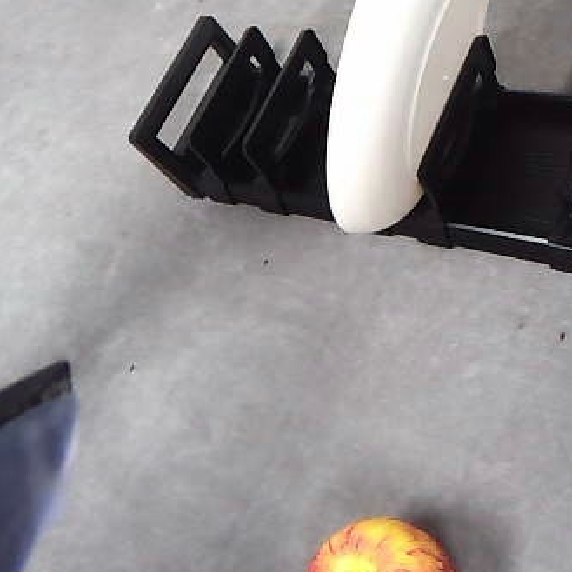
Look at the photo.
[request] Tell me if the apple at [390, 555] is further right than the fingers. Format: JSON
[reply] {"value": true}
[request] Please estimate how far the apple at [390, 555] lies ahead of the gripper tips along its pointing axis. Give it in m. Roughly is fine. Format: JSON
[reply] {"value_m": 0.16}
